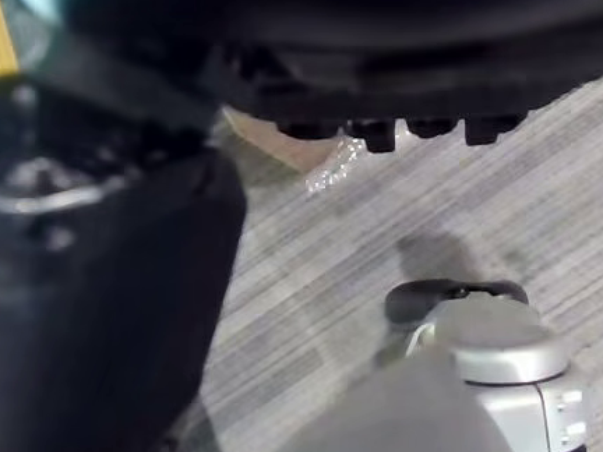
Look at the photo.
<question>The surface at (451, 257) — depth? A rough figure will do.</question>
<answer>Roughly 24in.</answer>
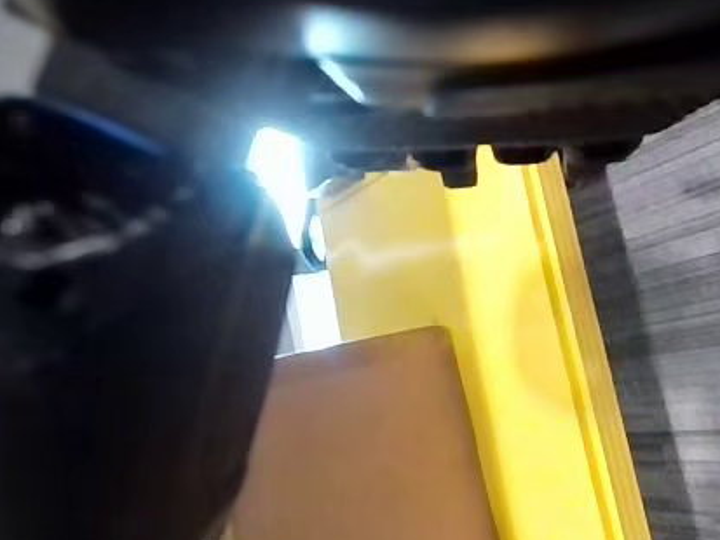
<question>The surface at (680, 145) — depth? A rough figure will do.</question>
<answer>Roughly 25in.</answer>
